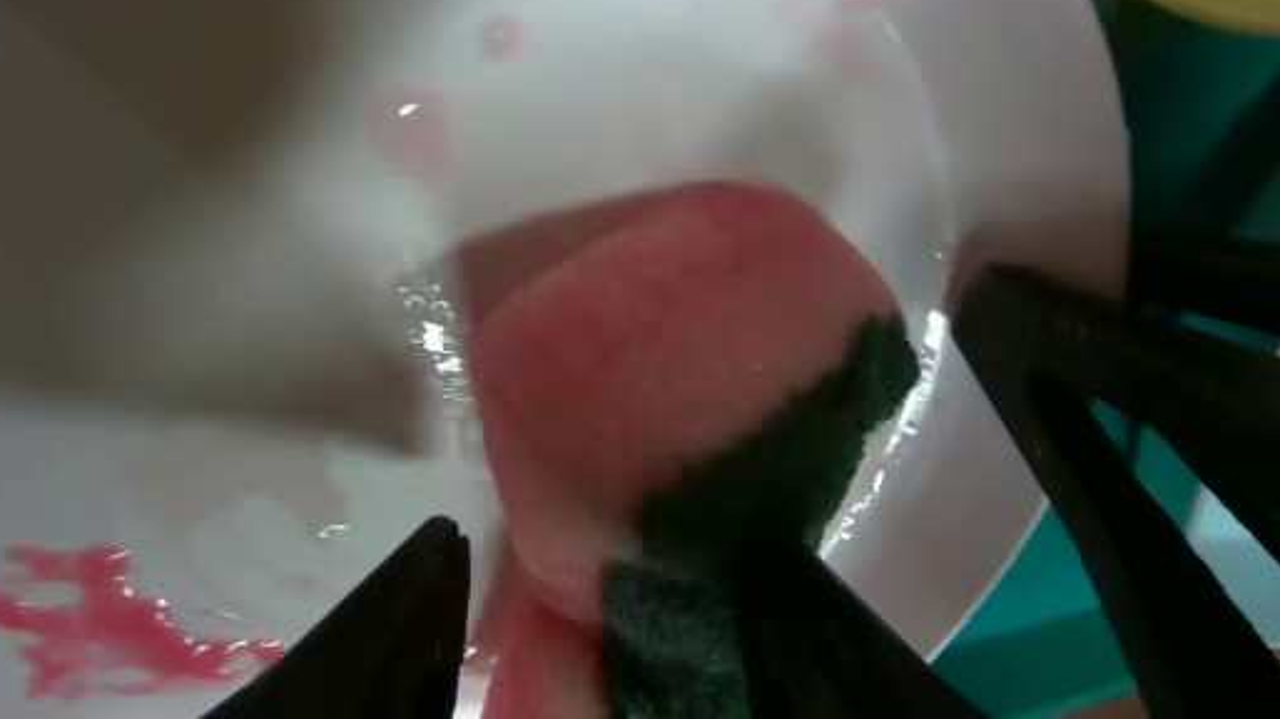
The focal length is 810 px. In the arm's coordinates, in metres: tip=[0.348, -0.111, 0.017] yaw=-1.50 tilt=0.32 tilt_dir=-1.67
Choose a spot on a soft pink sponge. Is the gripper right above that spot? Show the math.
Soft pink sponge: at (653, 371)
Spot straight below the gripper: (598, 559)
Offset right in the image ~ 0.007 m
Offset up in the image ~ 0.024 m
Image right, in the arm's axes = (cos(yaw), sin(yaw)) = (cos(-1.50), sin(-1.50)) = (0.071, -0.997)
Image up, in the arm's axes = (-sin(yaw), cos(yaw)) = (0.997, 0.071)
Move = offset right * image right + offset up * image up = 0.007 * (0.071, -0.997) + 0.024 * (0.997, 0.071) = (0.024, -0.005) m
Goal = tip + move = (0.348, -0.111) + (0.024, -0.005) = (0.372, -0.116) m
Distance to move = sqrt(0.024**2 + (-0.005)**2) = 0.025 m
Lined up (within 0.02 m)? 0.025 >= 0.02, so no
